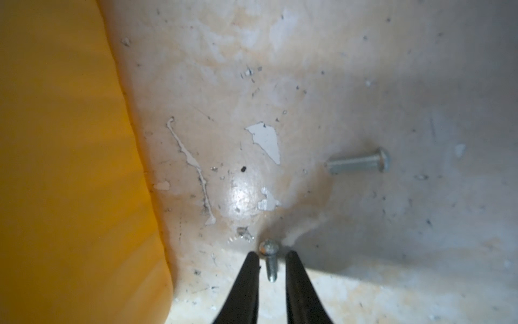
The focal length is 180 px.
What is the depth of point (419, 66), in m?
0.067
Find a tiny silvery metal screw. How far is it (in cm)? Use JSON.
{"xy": [268, 246], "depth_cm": 9.6}
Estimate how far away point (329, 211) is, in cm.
8.7
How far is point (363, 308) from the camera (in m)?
0.098
